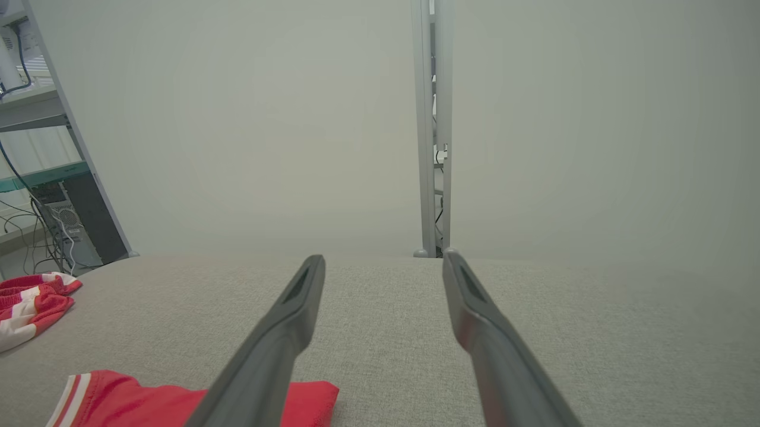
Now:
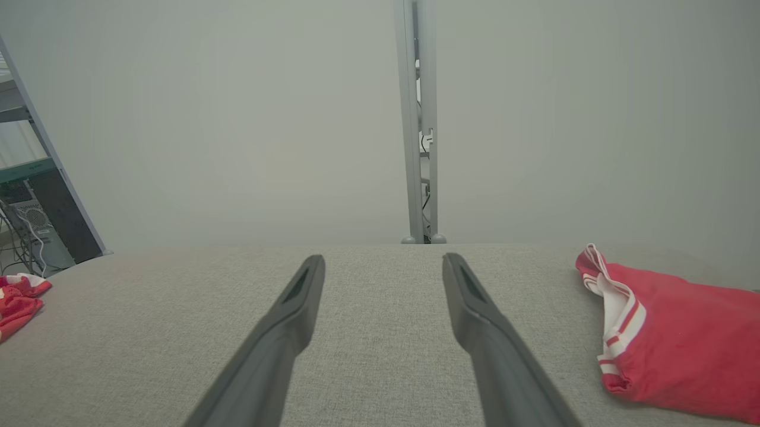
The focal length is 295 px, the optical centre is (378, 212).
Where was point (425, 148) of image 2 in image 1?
[439, 160]
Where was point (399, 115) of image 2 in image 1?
[414, 129]
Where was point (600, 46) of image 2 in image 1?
[617, 64]
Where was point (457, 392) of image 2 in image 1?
[457, 408]
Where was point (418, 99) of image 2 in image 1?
[433, 114]
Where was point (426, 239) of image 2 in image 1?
[439, 252]
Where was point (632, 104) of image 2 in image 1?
[651, 122]
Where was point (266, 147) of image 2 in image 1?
[286, 158]
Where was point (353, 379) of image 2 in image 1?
[358, 389]
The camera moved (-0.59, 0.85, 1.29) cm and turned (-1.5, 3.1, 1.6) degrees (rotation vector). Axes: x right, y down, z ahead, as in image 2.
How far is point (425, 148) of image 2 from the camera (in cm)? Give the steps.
In image 1: (439, 160)
Lens distortion: small
Corrected for the turn = (439, 160) rotated by (1.5, -3.1, -1.6) degrees = (421, 151)
Parallax in x = 421 - 425 = -4 px, too small to triangulate
Estimated depth ~ 68.0 cm
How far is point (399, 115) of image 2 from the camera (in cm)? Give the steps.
In image 1: (414, 129)
Lens distortion: small
Corrected for the turn = (414, 129) rotated by (1.5, -3.1, -1.6) degrees = (396, 120)
Parallax in y = 120 - 115 = 5 px, too small to triangulate
Estimated depth ~ 65.1 cm
